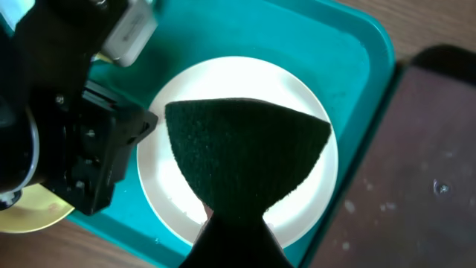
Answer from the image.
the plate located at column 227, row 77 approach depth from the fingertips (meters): 0.161
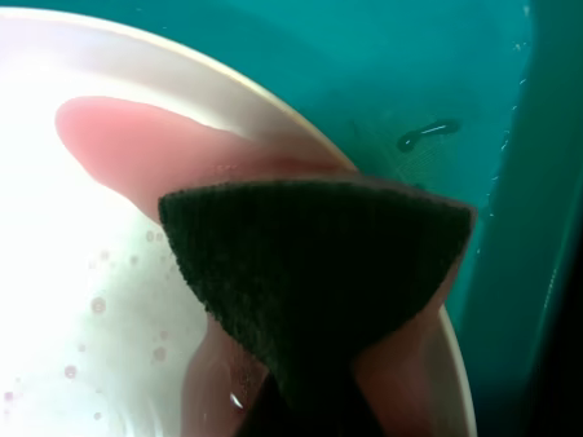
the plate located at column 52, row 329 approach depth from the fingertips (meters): 0.007
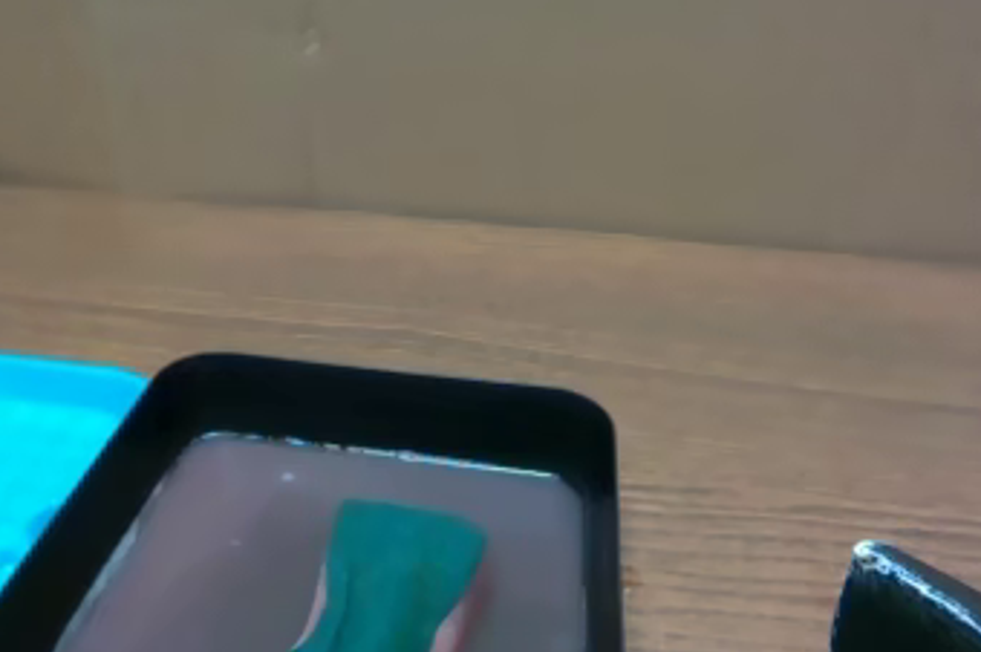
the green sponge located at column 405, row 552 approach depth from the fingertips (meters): 0.170
